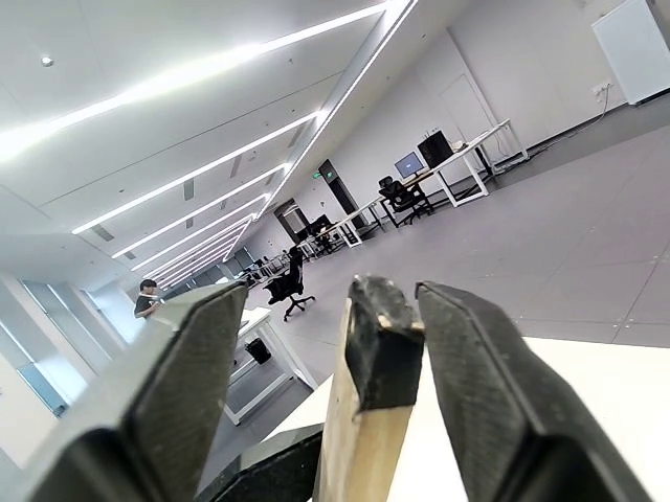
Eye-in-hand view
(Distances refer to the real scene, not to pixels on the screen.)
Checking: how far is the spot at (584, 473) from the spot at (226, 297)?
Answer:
about 9.4 centimeters
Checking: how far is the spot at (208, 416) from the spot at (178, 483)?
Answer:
about 1.6 centimeters
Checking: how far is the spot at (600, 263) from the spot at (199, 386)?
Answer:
about 215.3 centimeters
